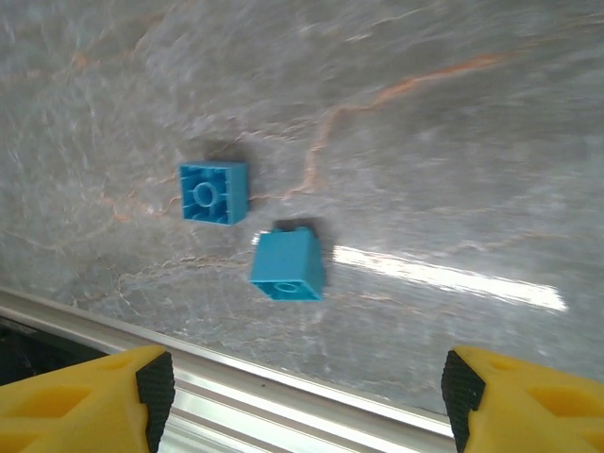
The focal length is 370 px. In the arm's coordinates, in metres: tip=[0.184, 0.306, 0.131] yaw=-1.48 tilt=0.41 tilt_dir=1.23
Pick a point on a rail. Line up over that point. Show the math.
Rail: pixel (284, 391)
Where the gripper would land: (386, 233)
Offset right in the picture ≈ -0.062 m
Offset up in the picture ≈ -0.121 m
Picture right, in the arm's axes = (cos(yaw), sin(yaw)) = (cos(-1.48), sin(-1.48)) = (0.091, -0.996)
Picture up, in the arm's axes = (-sin(yaw), cos(yaw)) = (0.996, 0.091)
Move = offset right × picture right + offset up × picture up = -0.062 × (0.091, -0.996) + (-0.121) × (0.996, 0.091) = (-0.126, 0.051) m
New position = tip + move = (0.184, 0.306) + (-0.126, 0.051) = (0.058, 0.357) m
Distance to move = √((-0.126)² + 0.051²) = 0.136 m
Lined up before the move (within 0.02 m)? 0.136 ≥ 0.02, so no
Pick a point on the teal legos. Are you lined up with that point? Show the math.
Teal legos: pixel (214, 192)
Where the gripper would land: (386, 233)
Offset right in the picture ≈ -0.087 m
Offset up in the picture ≈ 0.022 m
Picture right, in the arm's axes = (cos(yaw), sin(yaw)) = (cos(-1.48), sin(-1.48)) = (0.091, -0.996)
Picture up, in the arm's axes = (-sin(yaw), cos(yaw)) = (0.996, 0.091)
Move = offset right × picture right + offset up × picture up = -0.087 × (0.091, -0.996) + 0.022 × (0.996, 0.091) = (0.014, 0.089) m
New position = tip + move = (0.184, 0.306) + (0.014, 0.089) = (0.198, 0.395) m
Distance to move = √(0.014² + 0.089²) = 0.090 m
Lined up (within 0.02 m)? 0.090 ≥ 0.02, so no
